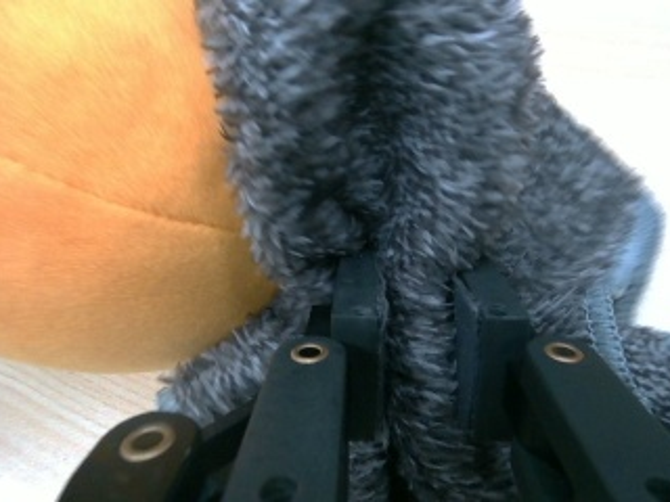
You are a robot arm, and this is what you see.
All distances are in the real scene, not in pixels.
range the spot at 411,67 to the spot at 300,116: 2.2 cm.
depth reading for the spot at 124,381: 15.3 cm.
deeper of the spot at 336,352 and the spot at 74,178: The spot at 74,178.
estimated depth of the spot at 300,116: 8.0 cm.
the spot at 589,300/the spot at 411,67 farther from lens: The spot at 589,300.
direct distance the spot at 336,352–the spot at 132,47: 7.5 cm.
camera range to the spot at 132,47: 9.6 cm.
